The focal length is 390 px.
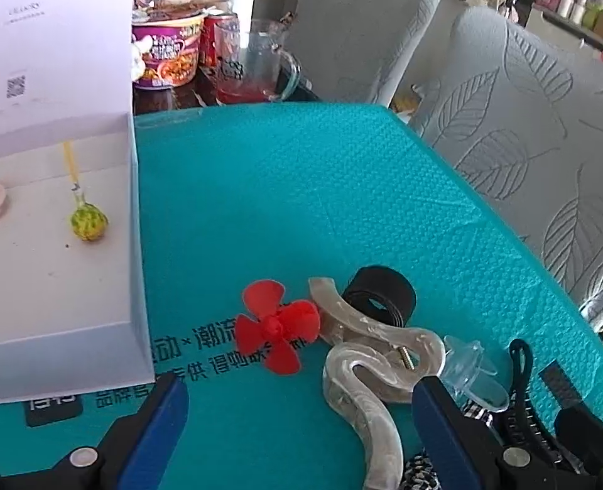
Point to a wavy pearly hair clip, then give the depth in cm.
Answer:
(374, 374), 18.6 cm

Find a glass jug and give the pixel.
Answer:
(257, 63)

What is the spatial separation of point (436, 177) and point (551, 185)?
18.7 cm

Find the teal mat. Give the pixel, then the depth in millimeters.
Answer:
(298, 204), 319 millimeters

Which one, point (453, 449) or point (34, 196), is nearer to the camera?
point (453, 449)

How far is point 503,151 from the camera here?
0.460 m

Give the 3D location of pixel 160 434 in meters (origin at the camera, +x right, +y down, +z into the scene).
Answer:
(-0.036, 0.047, 0.084)

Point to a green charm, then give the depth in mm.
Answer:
[88, 223], 241 mm

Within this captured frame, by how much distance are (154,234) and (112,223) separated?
3.7cm

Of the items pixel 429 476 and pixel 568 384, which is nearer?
pixel 429 476

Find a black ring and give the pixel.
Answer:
(383, 292)

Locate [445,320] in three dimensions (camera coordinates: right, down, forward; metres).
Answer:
(0.101, 0.052, 0.255)

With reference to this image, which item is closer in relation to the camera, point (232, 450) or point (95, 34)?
point (232, 450)

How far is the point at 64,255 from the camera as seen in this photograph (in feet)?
0.795

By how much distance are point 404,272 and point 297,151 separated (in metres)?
0.165

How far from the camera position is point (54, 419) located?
0.538 ft

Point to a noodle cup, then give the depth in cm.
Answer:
(166, 56), 45.2 cm

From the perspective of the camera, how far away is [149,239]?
270mm

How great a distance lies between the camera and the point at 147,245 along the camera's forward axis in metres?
0.266

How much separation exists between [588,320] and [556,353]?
210mm

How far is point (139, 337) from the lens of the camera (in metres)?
0.174

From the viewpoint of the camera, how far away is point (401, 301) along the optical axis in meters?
0.216

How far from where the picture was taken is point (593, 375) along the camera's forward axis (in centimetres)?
22.7
